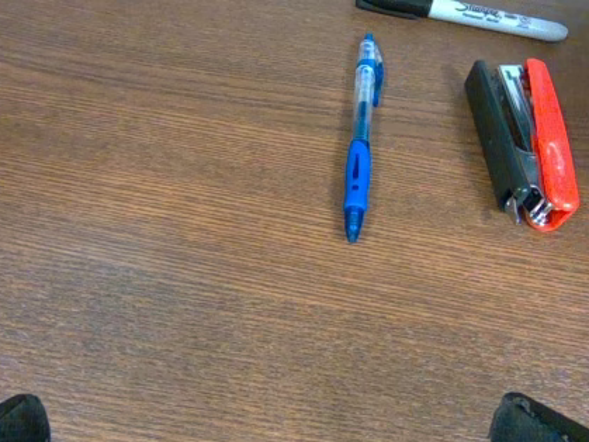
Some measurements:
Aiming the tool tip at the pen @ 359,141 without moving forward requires 43mm to the right and 22mm up.
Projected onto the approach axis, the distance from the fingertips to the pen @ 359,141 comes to 162mm.
